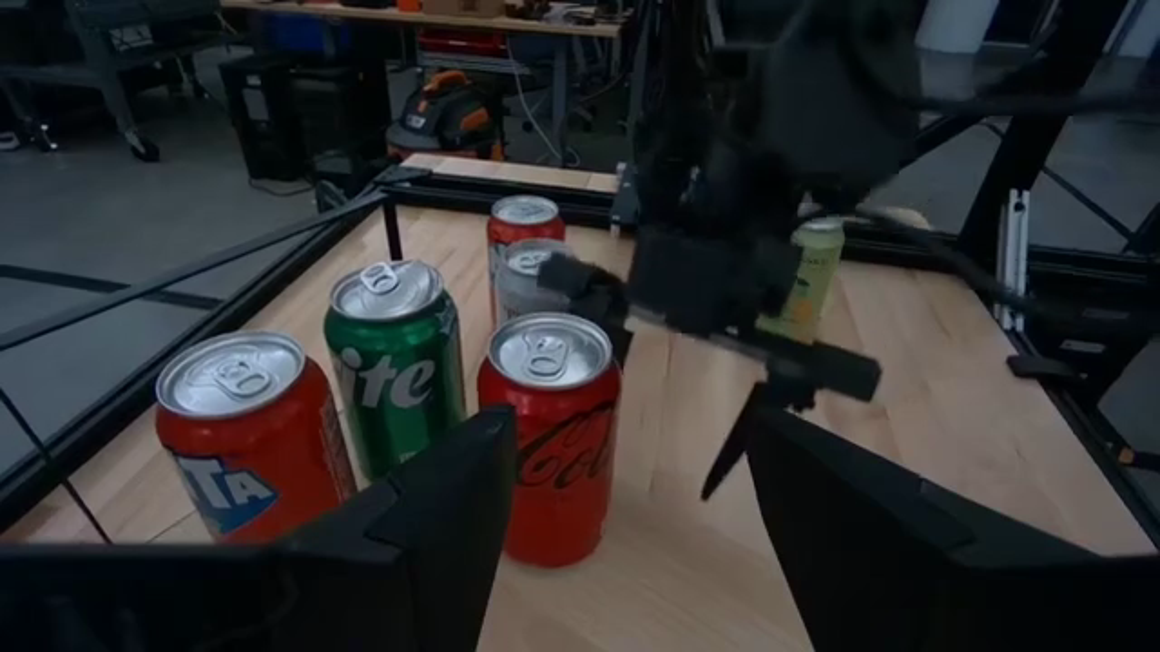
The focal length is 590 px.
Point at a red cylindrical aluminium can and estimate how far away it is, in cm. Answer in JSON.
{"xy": [550, 372], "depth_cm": 26.0}
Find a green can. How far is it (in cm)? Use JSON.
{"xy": [392, 316], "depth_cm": 28.1}
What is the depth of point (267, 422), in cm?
23.0
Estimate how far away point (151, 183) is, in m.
3.02
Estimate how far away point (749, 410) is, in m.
0.31
